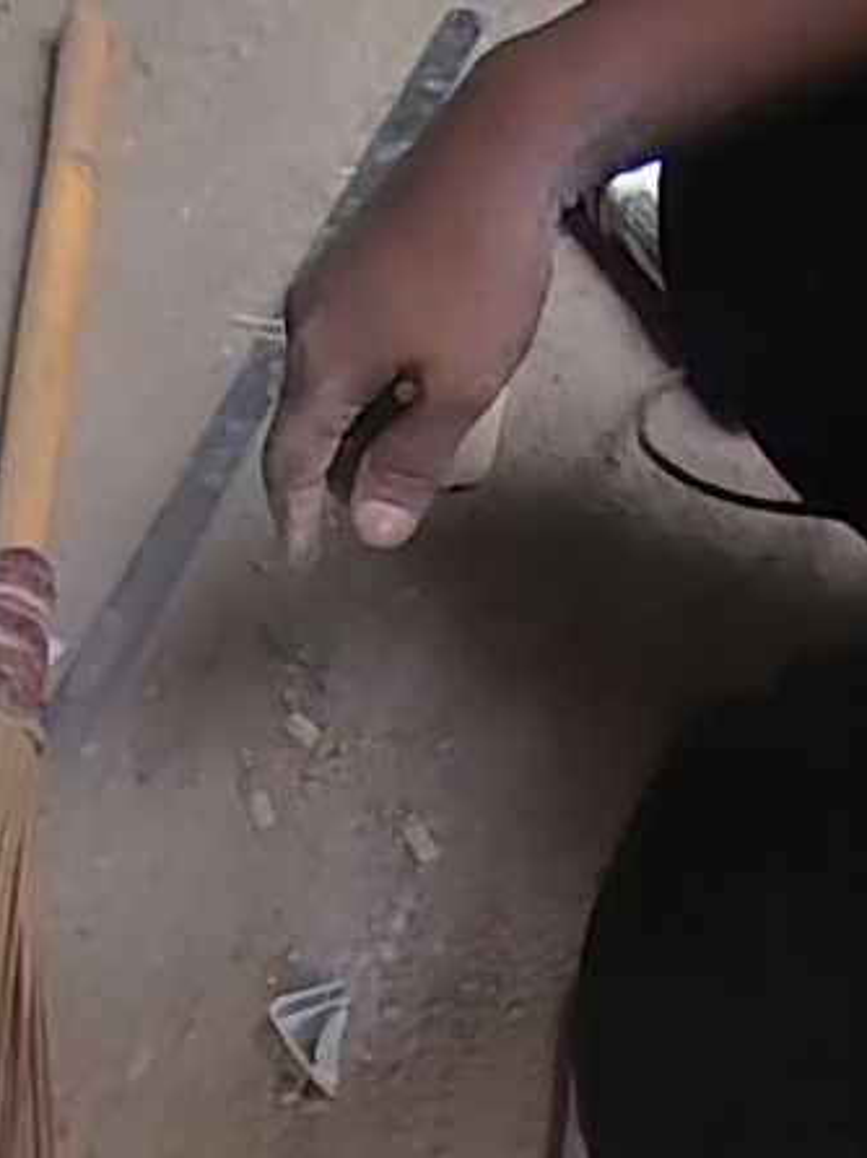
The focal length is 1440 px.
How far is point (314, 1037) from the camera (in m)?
0.665
